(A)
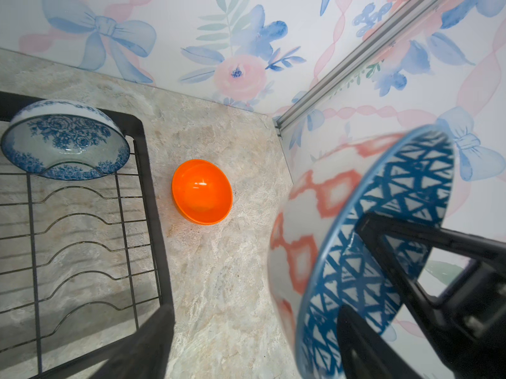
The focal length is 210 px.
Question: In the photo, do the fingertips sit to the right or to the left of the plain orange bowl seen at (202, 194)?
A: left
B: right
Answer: B

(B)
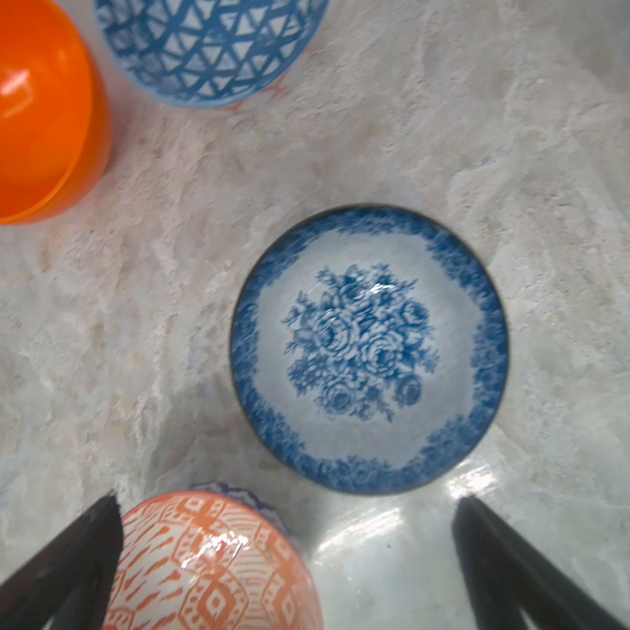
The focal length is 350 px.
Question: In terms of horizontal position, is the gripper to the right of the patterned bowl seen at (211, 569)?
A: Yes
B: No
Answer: A

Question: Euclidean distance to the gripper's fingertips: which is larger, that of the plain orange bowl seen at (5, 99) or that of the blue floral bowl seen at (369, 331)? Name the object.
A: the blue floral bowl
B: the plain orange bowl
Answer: B

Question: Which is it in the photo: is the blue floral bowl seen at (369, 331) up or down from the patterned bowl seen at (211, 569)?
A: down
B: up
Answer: B

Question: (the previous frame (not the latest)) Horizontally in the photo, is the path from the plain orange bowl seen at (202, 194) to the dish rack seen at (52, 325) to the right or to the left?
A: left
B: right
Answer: A

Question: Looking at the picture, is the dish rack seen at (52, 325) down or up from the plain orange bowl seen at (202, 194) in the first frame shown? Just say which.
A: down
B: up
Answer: A

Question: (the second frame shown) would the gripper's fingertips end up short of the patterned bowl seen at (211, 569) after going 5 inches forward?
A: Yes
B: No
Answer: B

